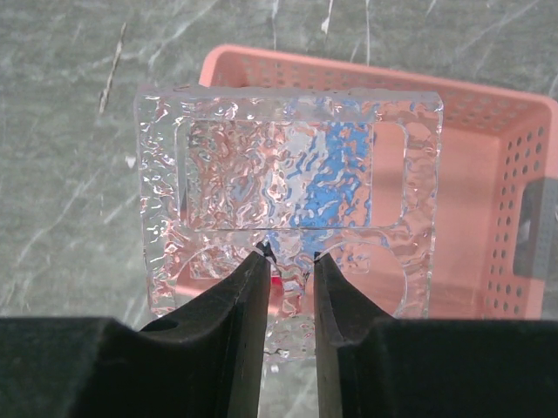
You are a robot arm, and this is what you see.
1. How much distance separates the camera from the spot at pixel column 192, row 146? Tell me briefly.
The range from the camera to the spot at pixel column 192, row 146 is 15.5 cm.
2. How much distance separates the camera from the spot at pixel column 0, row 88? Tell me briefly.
The range from the camera to the spot at pixel column 0, row 88 is 43.9 cm.
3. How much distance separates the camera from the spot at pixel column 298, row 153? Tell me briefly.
The range from the camera to the spot at pixel column 298, row 153 is 15.8 cm.
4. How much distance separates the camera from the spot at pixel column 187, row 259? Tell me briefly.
The range from the camera to the spot at pixel column 187, row 259 is 16.1 cm.
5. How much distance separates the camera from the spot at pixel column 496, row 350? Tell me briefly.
The range from the camera to the spot at pixel column 496, row 350 is 3.1 cm.
